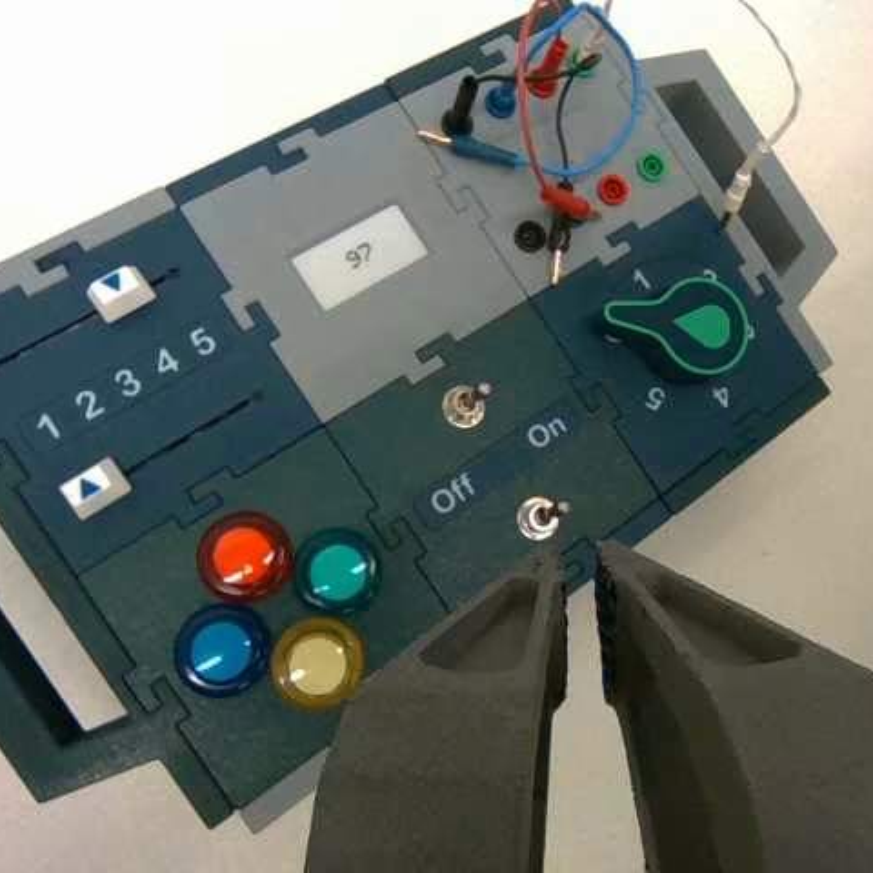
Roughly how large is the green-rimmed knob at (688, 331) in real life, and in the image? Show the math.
True size: about 5.0 cm
Edges: (636, 347), (746, 314)
Size in pixels = sqrt((746 - 636)^2 + (347 - 314)^2) = 115 px
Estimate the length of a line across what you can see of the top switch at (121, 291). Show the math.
True size: about 2.0 cm
Edges: (95, 306), (146, 278)
Size in pixels = sqrt((146 - 95)^2 + (306 - 278)^2) = 58 px
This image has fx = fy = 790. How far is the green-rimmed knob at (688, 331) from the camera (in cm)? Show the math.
Depth = focal length * true size / size in pixels = 790 * 5.0 / 115 = 34.3 cm
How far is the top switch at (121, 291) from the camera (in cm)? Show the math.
Depth = focal length * true size / size in pixels = 790 * 2.0 / 58 = 27.2 cm
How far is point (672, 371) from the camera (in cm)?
33.4
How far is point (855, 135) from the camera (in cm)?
49.5
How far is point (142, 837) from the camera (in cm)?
31.7
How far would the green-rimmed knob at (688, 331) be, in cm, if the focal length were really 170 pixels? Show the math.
Depth = focal length * true size / size in pixels = 170 * 5.0 / 115 = 7.4 cm
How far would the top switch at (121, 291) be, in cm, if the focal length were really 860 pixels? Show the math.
Depth = focal length * true size / size in pixels = 860 * 2.0 / 58 = 29.7 cm
